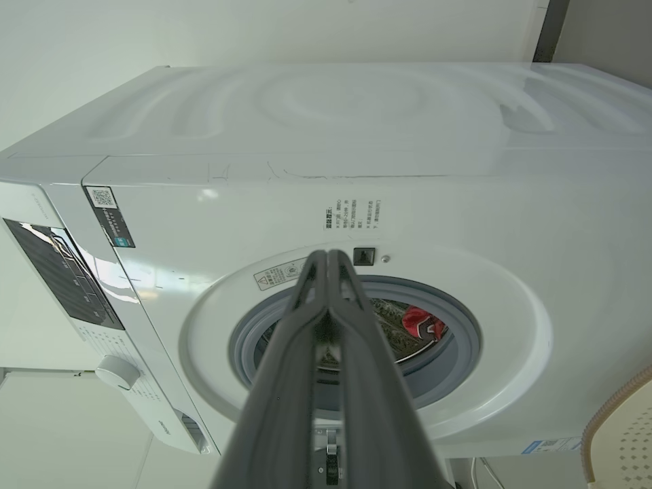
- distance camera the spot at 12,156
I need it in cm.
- 30.3 cm.
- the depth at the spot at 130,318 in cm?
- 37.6 cm.
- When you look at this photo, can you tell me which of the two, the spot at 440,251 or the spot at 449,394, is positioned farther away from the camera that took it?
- The spot at 449,394.
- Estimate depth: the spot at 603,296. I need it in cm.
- 35.3 cm.
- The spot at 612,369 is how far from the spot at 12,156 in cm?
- 75.0 cm.
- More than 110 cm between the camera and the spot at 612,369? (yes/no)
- No.
